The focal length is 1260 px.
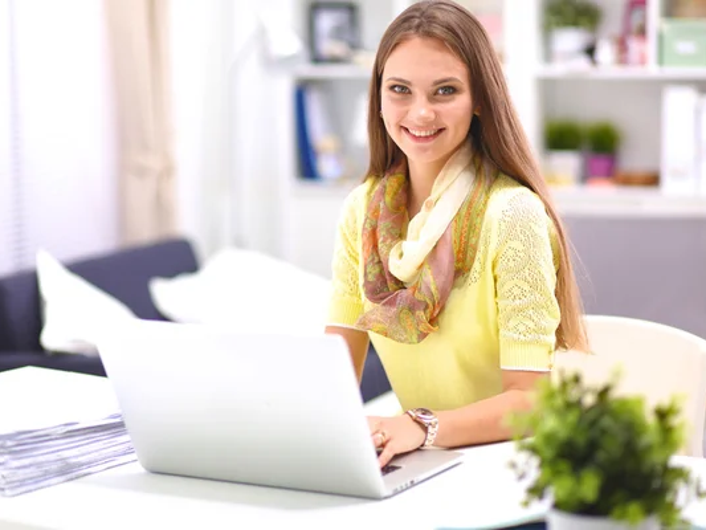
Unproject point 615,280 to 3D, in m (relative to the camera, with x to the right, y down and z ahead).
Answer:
(0.88, 0.05, 4.25)

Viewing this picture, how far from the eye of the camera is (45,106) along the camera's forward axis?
12.9 ft

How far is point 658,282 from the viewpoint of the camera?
4.23 metres

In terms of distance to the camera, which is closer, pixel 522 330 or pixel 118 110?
pixel 522 330

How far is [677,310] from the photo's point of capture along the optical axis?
4.19 meters

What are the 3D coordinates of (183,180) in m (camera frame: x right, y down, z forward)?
(-0.65, -0.32, 4.83)

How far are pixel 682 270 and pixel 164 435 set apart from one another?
9.86 feet

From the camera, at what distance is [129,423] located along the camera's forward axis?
1.57 metres

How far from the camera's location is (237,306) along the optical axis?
12.7ft

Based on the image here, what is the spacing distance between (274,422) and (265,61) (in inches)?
122

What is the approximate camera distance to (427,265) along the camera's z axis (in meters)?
1.85

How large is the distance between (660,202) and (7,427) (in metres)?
3.38

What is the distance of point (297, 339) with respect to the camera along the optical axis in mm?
1356

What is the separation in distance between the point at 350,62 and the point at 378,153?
2.89 m

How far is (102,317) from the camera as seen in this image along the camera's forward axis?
3.36m

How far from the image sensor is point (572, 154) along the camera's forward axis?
4.67 m

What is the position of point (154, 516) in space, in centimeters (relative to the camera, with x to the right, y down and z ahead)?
(-23, 28, 142)

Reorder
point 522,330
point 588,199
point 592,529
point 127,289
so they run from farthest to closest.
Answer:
point 588,199 → point 127,289 → point 522,330 → point 592,529

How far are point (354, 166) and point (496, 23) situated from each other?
82 centimetres

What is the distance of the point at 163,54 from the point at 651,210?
182cm

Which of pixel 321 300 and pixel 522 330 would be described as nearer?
pixel 522 330

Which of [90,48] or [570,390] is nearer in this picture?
[570,390]

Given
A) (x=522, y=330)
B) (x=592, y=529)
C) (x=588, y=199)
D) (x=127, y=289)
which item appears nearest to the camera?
(x=592, y=529)
